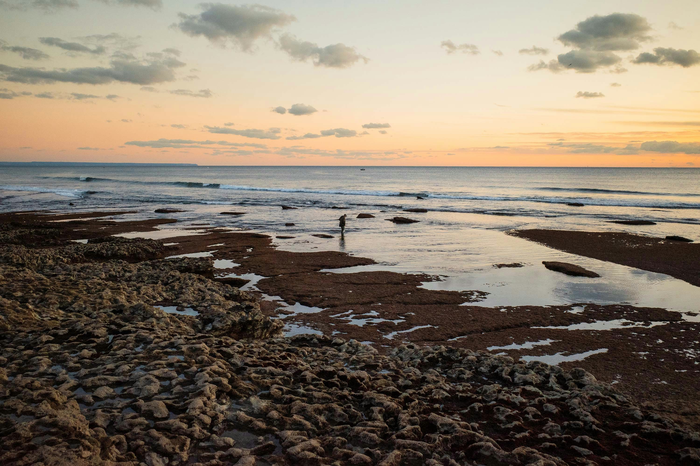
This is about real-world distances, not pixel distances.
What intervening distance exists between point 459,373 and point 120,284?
8305mm

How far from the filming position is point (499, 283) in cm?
1348

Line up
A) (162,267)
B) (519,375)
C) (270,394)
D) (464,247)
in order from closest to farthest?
(270,394) < (519,375) < (162,267) < (464,247)

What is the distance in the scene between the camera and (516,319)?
10.1 m

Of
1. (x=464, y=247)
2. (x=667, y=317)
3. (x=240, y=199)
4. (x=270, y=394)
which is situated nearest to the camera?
(x=270, y=394)

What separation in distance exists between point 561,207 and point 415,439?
4387 centimetres

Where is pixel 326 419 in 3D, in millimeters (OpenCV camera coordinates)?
(-287, 2285, 5047)

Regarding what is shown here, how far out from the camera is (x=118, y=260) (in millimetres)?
14422

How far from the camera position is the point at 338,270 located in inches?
605

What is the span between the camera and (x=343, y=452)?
437cm

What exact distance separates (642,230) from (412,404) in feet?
92.6

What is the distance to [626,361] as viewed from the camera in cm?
775

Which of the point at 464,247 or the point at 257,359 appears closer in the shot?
the point at 257,359

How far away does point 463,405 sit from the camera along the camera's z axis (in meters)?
5.68

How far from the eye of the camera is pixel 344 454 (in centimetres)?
433

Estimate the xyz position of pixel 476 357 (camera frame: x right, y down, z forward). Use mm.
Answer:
(2236, 2195, 7266)

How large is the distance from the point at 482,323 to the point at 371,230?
1684 centimetres

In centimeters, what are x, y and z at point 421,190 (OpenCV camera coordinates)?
(1251, -746, 7256)

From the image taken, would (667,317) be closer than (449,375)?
No

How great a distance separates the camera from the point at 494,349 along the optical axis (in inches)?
332

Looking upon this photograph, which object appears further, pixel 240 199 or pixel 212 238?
pixel 240 199

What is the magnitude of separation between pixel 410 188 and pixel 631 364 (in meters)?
71.7

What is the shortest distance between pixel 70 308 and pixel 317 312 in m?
5.35
